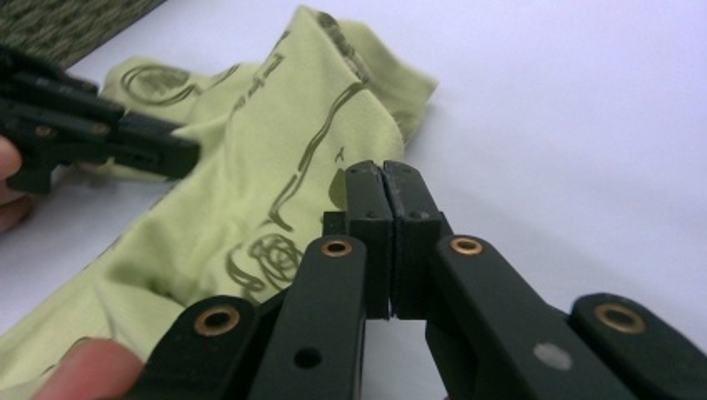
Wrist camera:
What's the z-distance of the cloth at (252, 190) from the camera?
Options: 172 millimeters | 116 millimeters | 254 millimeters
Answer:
172 millimeters
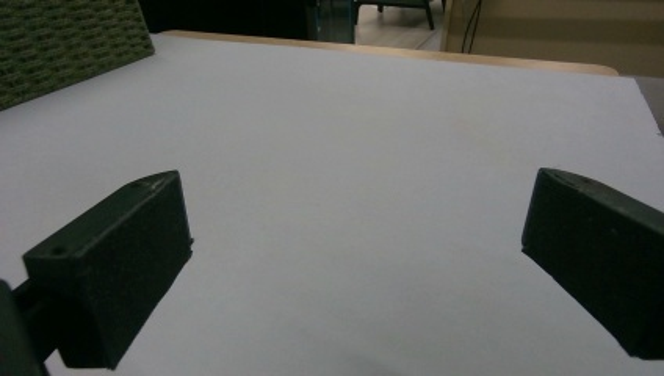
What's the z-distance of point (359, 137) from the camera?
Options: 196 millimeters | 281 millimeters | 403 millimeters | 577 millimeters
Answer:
281 millimeters
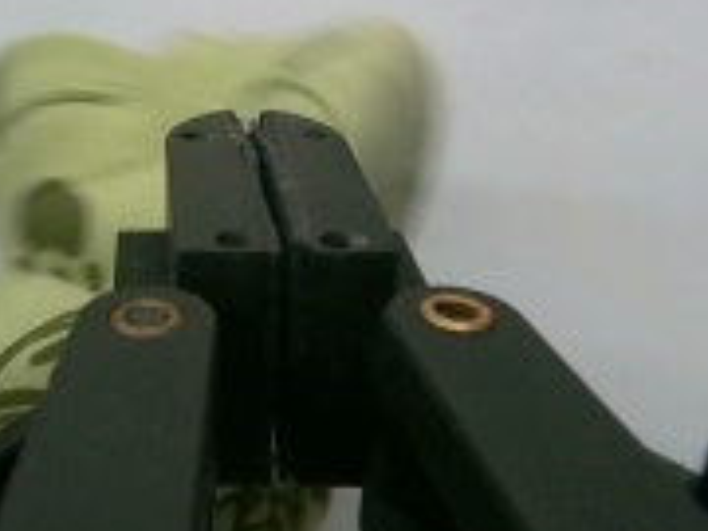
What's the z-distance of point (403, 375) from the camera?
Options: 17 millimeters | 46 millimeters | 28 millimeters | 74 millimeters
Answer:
74 millimeters
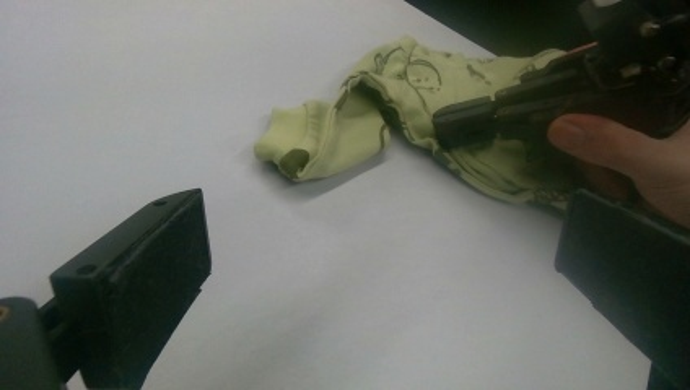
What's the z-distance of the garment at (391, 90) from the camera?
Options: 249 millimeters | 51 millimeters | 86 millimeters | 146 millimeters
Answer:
249 millimeters
